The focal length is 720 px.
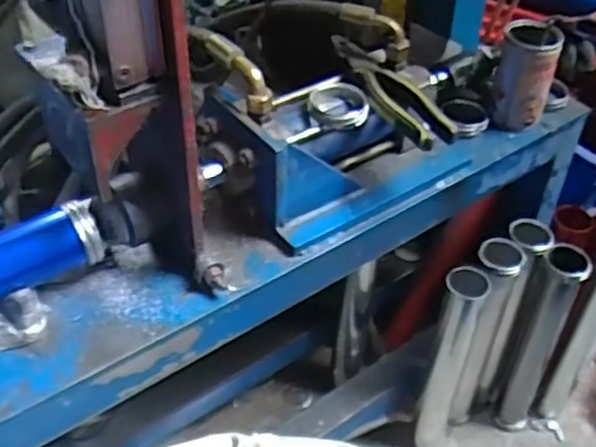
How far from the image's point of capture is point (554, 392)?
1.098 metres

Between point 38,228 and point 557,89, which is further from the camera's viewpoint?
point 557,89

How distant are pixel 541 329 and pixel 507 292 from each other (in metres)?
0.115

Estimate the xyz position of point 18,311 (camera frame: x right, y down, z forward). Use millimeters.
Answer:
(-225, 72, 595)

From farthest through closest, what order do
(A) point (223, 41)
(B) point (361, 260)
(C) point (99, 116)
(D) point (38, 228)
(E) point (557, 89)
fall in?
(E) point (557, 89) > (B) point (361, 260) > (A) point (223, 41) > (D) point (38, 228) > (C) point (99, 116)

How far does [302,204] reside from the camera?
0.709 meters

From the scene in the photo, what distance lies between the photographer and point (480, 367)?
3.450 feet

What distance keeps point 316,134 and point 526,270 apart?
0.391 meters

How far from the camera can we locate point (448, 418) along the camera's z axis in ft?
3.591

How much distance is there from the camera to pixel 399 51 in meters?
0.758

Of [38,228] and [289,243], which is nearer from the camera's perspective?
[38,228]

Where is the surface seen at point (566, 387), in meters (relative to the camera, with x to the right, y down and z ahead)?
(0.416, 0.255, 1.091)

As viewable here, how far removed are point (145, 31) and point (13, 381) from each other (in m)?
0.293

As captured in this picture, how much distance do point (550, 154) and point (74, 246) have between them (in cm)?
58.4

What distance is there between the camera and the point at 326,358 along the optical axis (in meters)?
1.163

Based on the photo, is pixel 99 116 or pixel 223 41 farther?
pixel 223 41

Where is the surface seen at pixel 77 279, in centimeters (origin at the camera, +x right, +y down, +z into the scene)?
(-19.8, 5.2, 66.2)

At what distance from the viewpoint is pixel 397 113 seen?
2.293 ft

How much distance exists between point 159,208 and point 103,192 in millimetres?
92

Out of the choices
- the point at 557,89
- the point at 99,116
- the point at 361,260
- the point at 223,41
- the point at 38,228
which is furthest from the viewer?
the point at 557,89

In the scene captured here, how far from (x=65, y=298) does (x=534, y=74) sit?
55.1cm

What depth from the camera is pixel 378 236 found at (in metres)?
0.763

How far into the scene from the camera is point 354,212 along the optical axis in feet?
2.407
